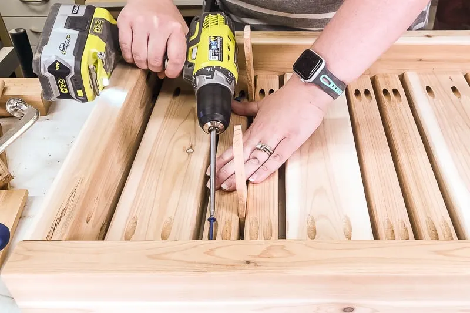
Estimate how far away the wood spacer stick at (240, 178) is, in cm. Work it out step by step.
Edges: (236, 124), (243, 219)
True span ≈ 13.7 cm
Apparent span = √((243 − 236)² + (219 − 124)²) = 95 px
Focal length ≈ 410 px
Distance = focal length × true span / apparent span = 410 × 13.7 / 95 = 59.1 cm
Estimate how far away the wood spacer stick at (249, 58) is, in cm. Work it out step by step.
Edges: (246, 26), (252, 100)
True span ≈ 14.6 cm
Apparent span = √((252 − 246)² + (100 − 26)²) = 74 px
Distance = focal length × true span / apparent span = 410 × 14.6 / 74 = 80.9 cm
